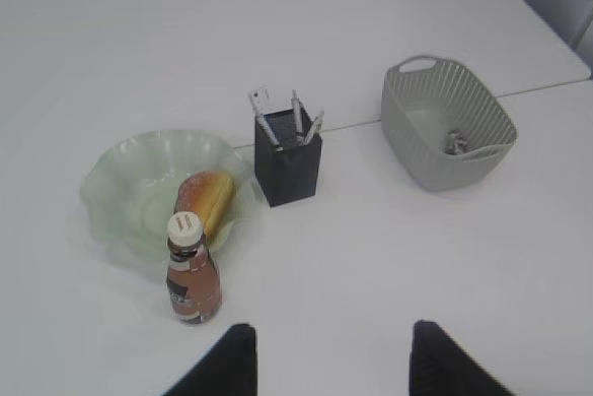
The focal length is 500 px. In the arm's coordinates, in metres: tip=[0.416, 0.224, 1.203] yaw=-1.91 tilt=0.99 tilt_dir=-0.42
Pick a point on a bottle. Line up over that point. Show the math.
Bottle: pixel (193, 274)
Where the gripper would land: below the picture
Error right in the picture ≈ -0.096 m
Error up in the picture ≈ 0.215 m
Picture right, in the arm's axes = (cos(yaw), sin(yaw)) = (cos(-1.91), sin(-1.91)) = (-0.333, -0.943)
Picture up, in the arm's axes = (-sin(yaw), cos(yaw)) = (0.943, -0.333)
Move = error right · picture right + error up · picture up = -0.096 · (-0.333, -0.943) + 0.215 · (0.943, -0.333) = (0.235, 0.019) m
New position = tip + move = (0.416, 0.224) + (0.235, 0.019) = (0.651, 0.243) m
Distance to move = √(0.235² + 0.019²) = 0.236 m
Lined up already (within 0.02 m)? 0.236 ≥ 0.02, so no
